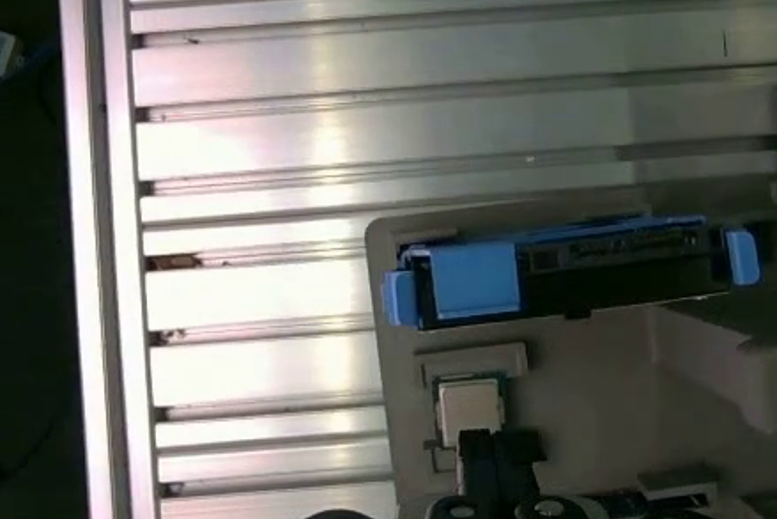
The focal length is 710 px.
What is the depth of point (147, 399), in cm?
37.0
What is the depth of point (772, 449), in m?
0.369
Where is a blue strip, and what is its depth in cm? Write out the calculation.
Pixel: (742, 245)
Endpoints: (739, 230), (748, 285)
Apparent span = sqrt((748 - 739)**2 + (285 - 230)**2) = 56 px
Real span ~ 1.7 cm
Depth = focal length * real span / apparent span = 710 * 1.7 / 56 = 21.6 cm
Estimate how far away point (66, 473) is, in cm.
117.5
